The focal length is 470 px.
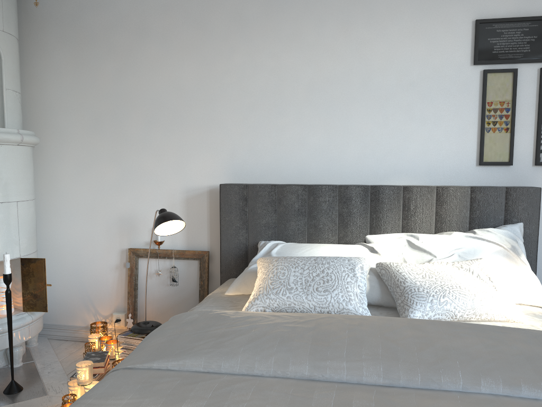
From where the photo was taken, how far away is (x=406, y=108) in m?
2.59

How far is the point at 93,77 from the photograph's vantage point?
2.93 m

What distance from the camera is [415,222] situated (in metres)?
2.48

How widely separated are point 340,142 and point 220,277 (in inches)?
40.8

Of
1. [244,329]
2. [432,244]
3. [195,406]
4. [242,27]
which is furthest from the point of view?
[242,27]

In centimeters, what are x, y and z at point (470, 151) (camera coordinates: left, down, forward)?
(-108, -33, 255)

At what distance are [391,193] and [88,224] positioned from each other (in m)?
1.91

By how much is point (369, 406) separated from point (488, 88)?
1.97m

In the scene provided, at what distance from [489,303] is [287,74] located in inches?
63.9

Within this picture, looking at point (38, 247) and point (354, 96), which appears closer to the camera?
point (354, 96)

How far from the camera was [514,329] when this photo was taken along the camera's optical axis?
1638 millimetres

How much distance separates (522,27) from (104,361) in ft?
9.25

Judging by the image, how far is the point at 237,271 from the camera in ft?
8.84

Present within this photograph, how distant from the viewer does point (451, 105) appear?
2.54m

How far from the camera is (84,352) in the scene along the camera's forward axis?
9.13ft

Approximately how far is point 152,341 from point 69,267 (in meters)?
1.74

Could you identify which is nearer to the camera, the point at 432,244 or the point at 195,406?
the point at 195,406

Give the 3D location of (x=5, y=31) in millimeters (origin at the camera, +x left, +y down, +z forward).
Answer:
(1459, -991, 2580)

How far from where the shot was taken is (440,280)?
192 cm

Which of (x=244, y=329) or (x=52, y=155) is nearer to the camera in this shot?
(x=244, y=329)

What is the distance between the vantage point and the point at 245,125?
277cm

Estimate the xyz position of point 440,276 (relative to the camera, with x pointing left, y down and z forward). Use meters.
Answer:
(-0.70, 0.27, 1.95)

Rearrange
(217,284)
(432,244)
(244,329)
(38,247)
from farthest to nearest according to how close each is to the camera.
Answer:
(38,247)
(217,284)
(432,244)
(244,329)
